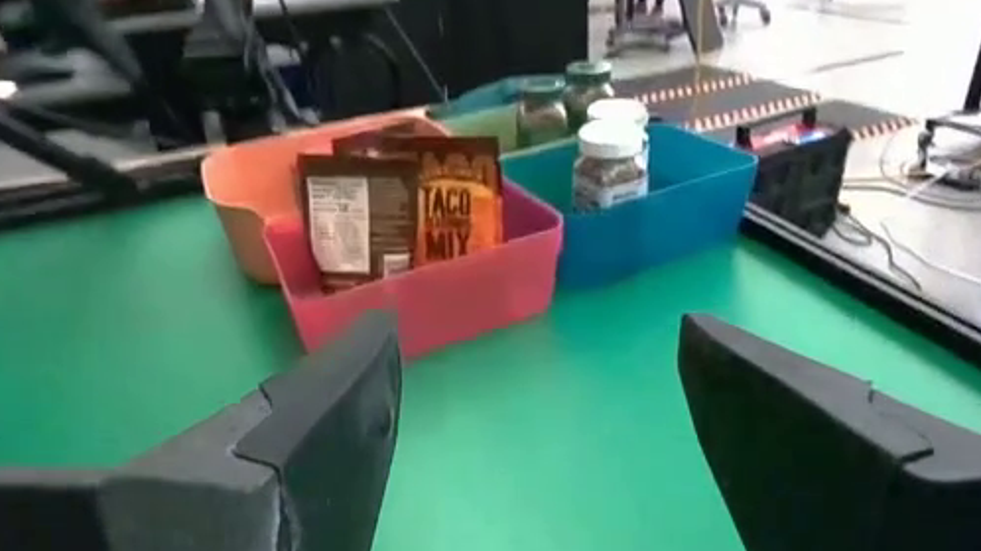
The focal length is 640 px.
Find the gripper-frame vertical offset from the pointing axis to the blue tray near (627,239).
In the gripper frame, the vertical correction needed to align with the blue tray near (627,239) is 4.5 inches down.

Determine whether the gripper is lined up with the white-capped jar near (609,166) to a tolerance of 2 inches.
No

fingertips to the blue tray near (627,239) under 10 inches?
No

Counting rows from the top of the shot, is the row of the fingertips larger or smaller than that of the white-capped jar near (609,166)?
The row number is larger for the fingertips.

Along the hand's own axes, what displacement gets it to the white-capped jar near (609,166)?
Go 2.9 inches to the right, 2.4 inches down and 13.1 inches forward.

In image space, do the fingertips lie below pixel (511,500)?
No.

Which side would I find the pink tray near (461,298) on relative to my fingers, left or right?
Hmm, left.

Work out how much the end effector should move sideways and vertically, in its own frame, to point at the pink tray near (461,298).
The sideways and vertical offset from the gripper's axis to the pink tray near (461,298) is 1.1 inches to the left and 5.1 inches down.

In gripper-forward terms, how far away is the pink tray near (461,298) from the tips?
10.5 inches ahead.

